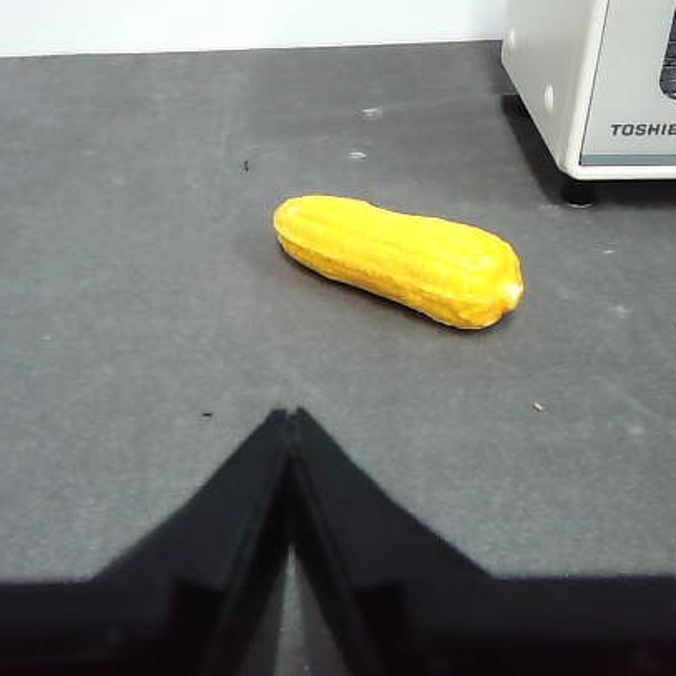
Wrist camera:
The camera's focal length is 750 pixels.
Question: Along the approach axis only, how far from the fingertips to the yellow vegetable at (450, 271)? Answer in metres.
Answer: Roughly 0.205 m.

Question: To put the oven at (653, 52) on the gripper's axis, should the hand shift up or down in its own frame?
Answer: Up.

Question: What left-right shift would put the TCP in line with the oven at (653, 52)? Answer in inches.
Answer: Right 7.1 in.

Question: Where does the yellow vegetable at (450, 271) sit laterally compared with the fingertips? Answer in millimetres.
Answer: Right 70 mm.

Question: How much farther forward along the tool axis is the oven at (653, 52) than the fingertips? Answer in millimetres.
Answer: Roughly 288 mm.

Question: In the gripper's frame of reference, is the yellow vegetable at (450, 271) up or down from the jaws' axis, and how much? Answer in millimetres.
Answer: Down 40 mm.

